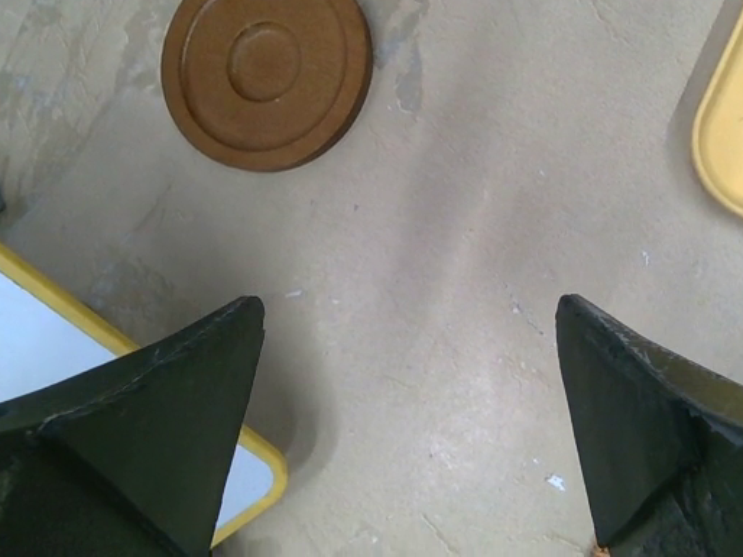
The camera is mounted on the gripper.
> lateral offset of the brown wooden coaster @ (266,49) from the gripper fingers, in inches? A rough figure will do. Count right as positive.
-3
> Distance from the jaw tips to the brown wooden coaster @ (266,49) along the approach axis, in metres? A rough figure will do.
0.17
